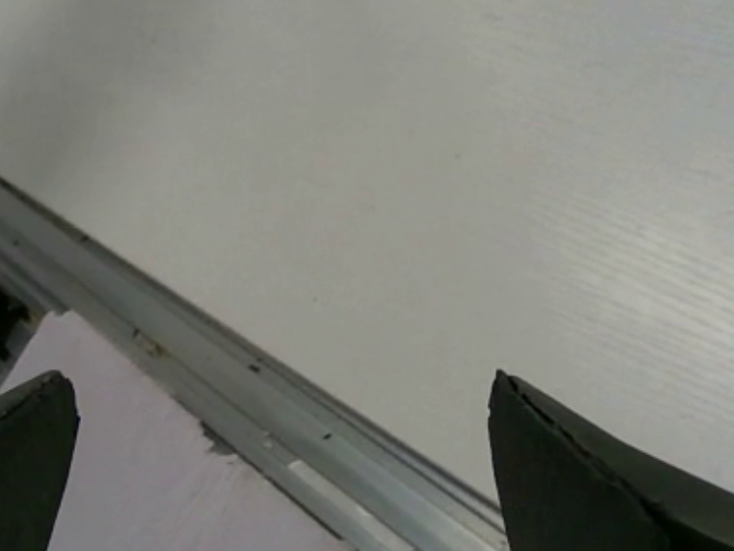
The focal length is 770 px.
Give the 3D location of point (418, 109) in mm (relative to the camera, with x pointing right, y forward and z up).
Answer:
(26, 410, 87)

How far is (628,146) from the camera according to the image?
0.353 metres

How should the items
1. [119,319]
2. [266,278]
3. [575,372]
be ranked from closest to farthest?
[575,372], [266,278], [119,319]

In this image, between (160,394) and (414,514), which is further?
(160,394)

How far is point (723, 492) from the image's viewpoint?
93 millimetres

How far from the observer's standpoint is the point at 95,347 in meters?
0.454

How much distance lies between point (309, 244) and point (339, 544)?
0.155 metres

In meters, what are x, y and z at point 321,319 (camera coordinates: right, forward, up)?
(-0.024, 0.395, -0.023)

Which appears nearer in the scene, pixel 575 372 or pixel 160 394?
pixel 575 372

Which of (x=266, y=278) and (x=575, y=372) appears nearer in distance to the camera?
(x=575, y=372)

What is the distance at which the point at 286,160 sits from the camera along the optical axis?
0.437 m

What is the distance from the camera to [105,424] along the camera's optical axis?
1.411ft

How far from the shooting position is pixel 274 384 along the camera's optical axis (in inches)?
15.69

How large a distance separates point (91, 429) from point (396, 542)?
0.197m

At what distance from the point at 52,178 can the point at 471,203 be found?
12.21 inches

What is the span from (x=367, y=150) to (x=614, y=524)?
340mm

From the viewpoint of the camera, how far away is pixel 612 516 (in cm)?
9.0

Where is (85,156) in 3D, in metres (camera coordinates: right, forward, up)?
(-0.193, 0.518, 0.081)

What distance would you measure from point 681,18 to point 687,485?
12.58 inches

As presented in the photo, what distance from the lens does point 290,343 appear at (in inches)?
15.71

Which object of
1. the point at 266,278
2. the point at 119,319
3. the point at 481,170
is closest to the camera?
the point at 481,170

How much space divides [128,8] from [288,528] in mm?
385

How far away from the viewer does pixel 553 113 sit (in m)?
0.375
